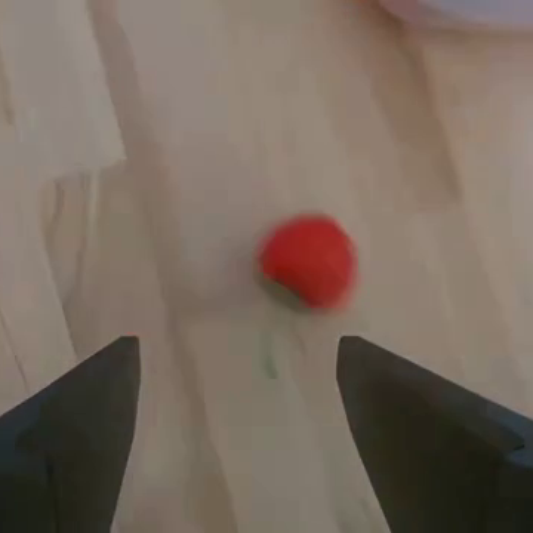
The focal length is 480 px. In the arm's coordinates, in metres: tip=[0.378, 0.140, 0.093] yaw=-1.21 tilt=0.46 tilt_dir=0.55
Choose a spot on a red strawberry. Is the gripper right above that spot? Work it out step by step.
Red strawberry: pixel (308, 262)
Where the gripper would land: (246, 331)
Error right in the image ≈ 0.024 m
Error up in the image ≈ 0.027 m
Image right, in the arm's axes = (cos(yaw), sin(yaw)) = (cos(-1.21), sin(-1.21)) = (0.353, -0.936)
Image up, in the arm's axes = (-sin(yaw), cos(yaw)) = (0.936, 0.353)
Move = error right × image right + error up × image up = 0.024 × (0.353, -0.936) + 0.027 × (0.936, 0.353) = (0.034, -0.013) m
Target = tip + move = (0.378, 0.140) + (0.034, -0.013) = (0.412, 0.127) m
Length of the move = √(0.034² + (-0.013)²) = 0.036 m
Lined up (within 0.02 m)? 0.036 ≥ 0.02, so no
